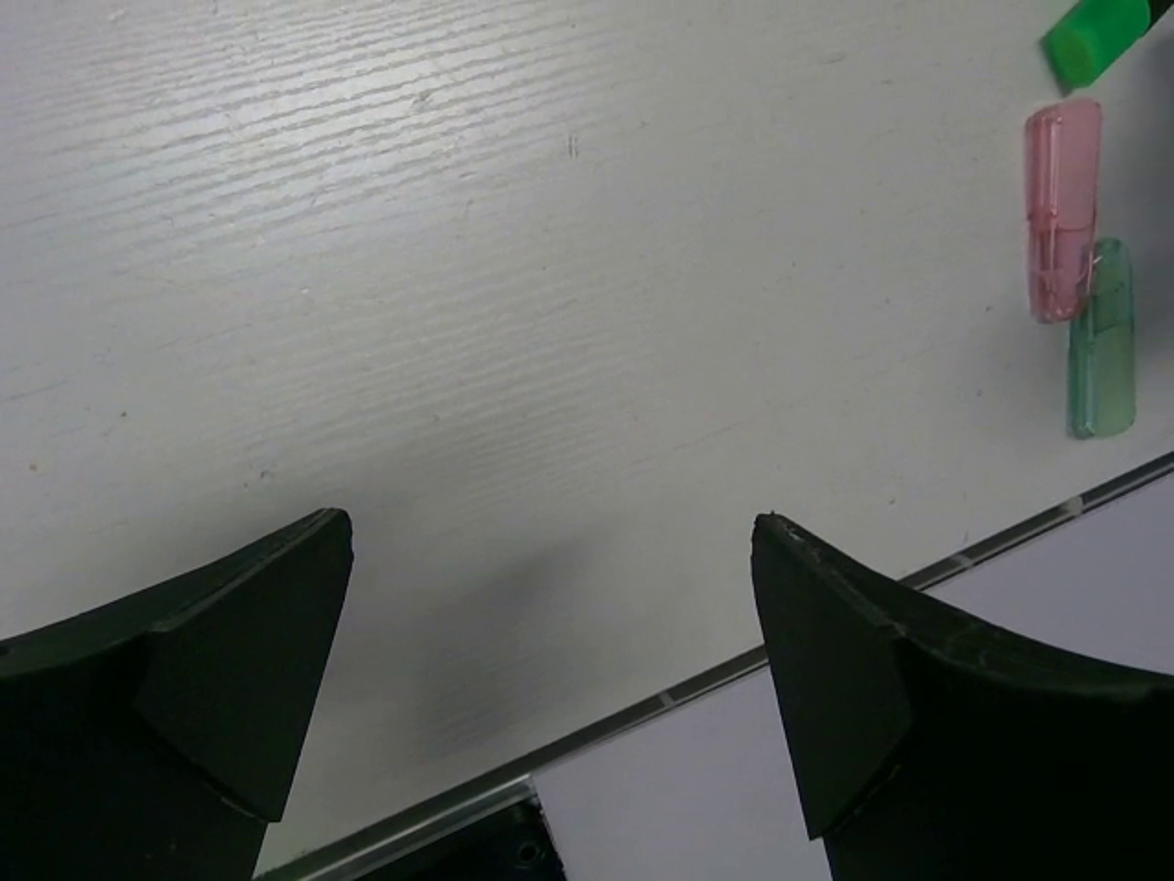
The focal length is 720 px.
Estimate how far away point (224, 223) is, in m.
0.21
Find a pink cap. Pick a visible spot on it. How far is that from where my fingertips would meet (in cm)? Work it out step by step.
Where the fingertips would meet: pixel (547, 528), depth ~ 14.9 cm
Pink cap: pixel (1066, 129), depth ~ 27.8 cm
Ahead = object depth - fingertip depth = 27.8 - 14.9 = 12.9 cm
Right of the fingertips ~ 19.8 cm
Down from the fingertips ~ -14.1 cm
Total distance = sqrt(ahead**2 + right**2 + down**2) = sqrt(12.9**2 + 19.8**2 + (-14.1)**2) = 27.5 cm
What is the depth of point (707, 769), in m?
0.29
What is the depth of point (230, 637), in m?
0.10
